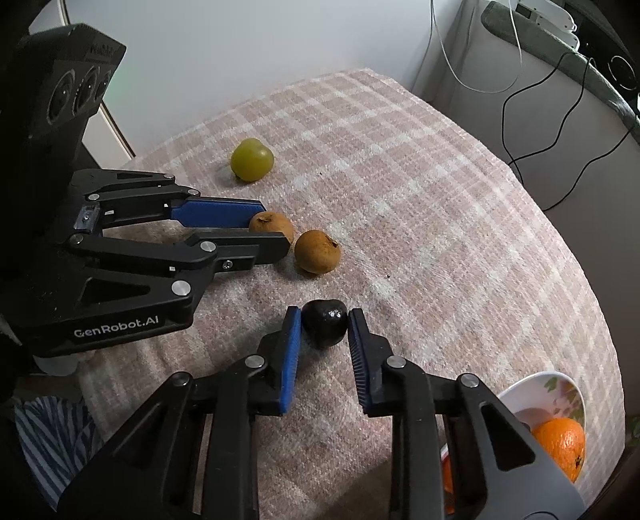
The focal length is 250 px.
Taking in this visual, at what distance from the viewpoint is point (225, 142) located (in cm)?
20.5

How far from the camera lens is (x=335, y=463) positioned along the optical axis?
0.326 ft

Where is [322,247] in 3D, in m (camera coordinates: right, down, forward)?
(0.001, -0.003, 0.139)

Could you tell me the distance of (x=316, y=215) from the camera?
0.561 ft

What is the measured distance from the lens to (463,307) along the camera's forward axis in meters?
0.143

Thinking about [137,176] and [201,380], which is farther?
[137,176]

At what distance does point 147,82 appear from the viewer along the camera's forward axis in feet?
0.540

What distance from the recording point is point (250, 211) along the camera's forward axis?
15.1 cm

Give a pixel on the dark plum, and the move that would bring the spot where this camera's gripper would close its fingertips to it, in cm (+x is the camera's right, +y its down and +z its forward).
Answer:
(324, 322), offset (0.0, -0.2, -1.2)

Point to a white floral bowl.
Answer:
(556, 390)

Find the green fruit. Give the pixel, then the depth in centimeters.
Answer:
(252, 159), 16.8 centimeters

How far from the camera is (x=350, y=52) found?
27.8 cm

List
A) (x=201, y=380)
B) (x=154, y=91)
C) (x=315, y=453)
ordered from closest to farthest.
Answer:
(x=201, y=380) < (x=315, y=453) < (x=154, y=91)

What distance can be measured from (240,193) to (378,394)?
164 millimetres

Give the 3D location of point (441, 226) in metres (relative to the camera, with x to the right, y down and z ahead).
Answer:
(0.090, -0.019, 0.170)

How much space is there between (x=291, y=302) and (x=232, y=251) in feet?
0.164

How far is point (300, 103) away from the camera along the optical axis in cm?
23.5

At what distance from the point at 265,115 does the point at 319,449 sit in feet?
0.937

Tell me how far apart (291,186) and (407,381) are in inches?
6.07

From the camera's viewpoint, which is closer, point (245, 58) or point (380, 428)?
point (380, 428)
